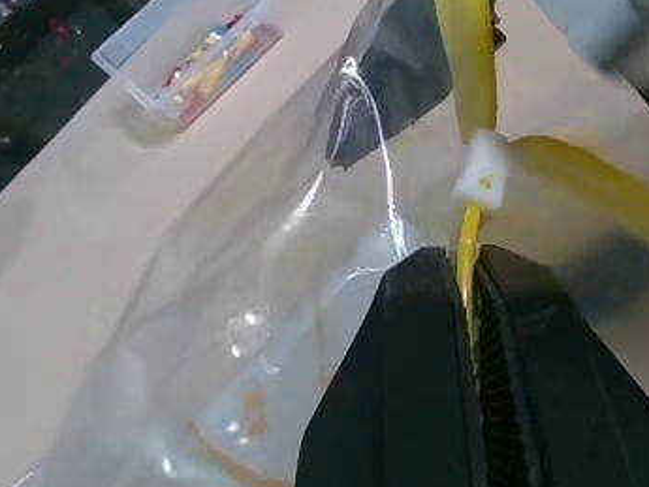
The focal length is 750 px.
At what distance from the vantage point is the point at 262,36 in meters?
0.470

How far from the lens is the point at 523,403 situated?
0.218ft

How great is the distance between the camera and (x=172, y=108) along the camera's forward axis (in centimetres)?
46.7

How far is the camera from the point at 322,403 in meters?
0.073

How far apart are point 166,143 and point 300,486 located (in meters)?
0.423

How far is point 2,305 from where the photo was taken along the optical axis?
1.480 ft

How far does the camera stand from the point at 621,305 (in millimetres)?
183

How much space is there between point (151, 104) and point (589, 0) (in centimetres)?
41.2

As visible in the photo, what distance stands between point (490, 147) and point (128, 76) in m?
0.404

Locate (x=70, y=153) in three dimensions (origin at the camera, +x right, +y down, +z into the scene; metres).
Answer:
(-0.190, -0.068, 0.576)

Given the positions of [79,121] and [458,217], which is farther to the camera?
[79,121]

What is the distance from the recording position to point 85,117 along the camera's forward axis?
60.7 centimetres

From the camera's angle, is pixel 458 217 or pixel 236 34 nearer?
pixel 458 217

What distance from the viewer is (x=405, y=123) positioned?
5.39 inches

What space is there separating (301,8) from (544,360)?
44.6 centimetres

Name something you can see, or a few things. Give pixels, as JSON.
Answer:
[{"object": "clear plastic bag", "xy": [256, 375]}]

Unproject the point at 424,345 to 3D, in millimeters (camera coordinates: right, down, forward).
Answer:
(10, 10, 73)
